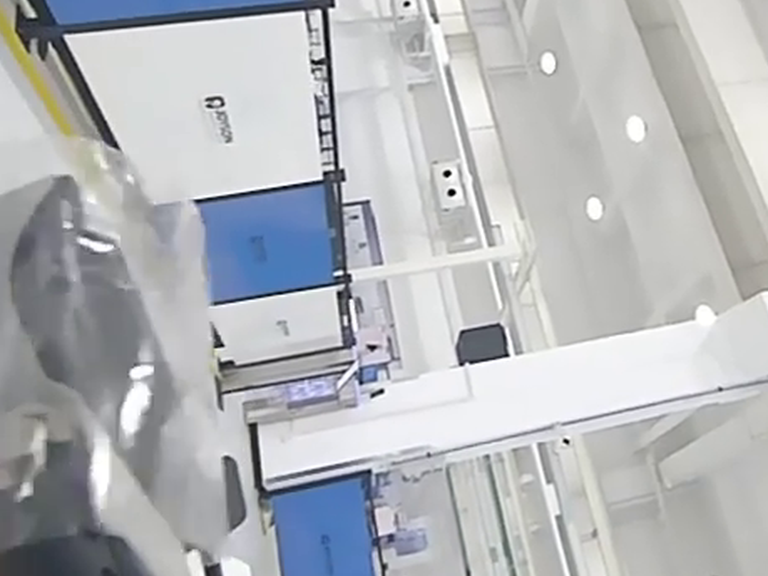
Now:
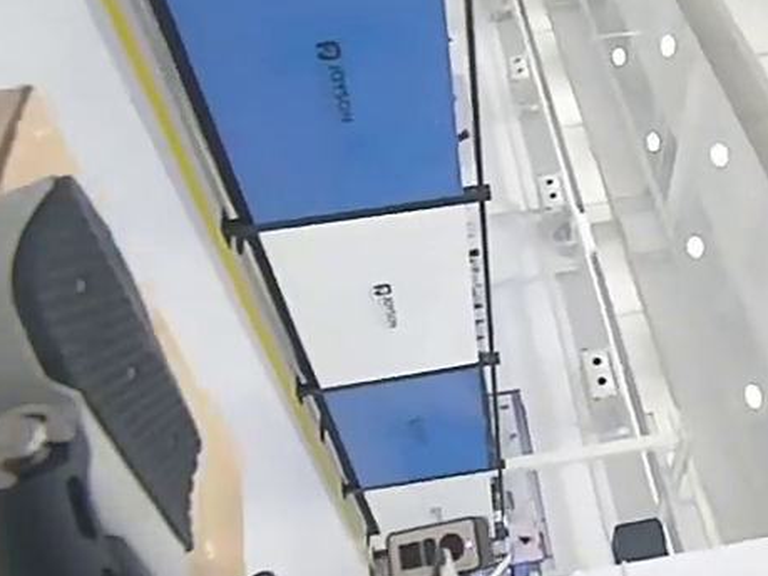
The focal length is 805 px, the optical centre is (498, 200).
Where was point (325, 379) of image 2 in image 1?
[154, 196]
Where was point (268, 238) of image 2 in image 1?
[76, 42]
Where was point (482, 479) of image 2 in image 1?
[328, 293]
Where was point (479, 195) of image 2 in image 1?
[322, 1]
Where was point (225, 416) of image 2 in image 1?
hidden
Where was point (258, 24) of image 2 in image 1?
out of view
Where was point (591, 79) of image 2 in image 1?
out of view
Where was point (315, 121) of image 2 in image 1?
out of view
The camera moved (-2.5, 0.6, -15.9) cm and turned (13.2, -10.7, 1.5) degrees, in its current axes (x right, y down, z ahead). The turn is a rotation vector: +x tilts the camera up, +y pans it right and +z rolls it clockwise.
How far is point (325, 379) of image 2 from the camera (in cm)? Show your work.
In image 1: (154, 196)
Lens distortion: small
Corrected for the turn = (154, 196) rotated by (-13.2, 10.7, -1.5) degrees = (317, 387)
Parallax in x = 317 - 325 = -8 px, too small to triangulate
Depth ≈ 428.2 cm
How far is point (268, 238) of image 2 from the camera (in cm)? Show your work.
In image 1: (76, 42)
Lens distortion: too large to triangulate
Depth ≈ 347.9 cm
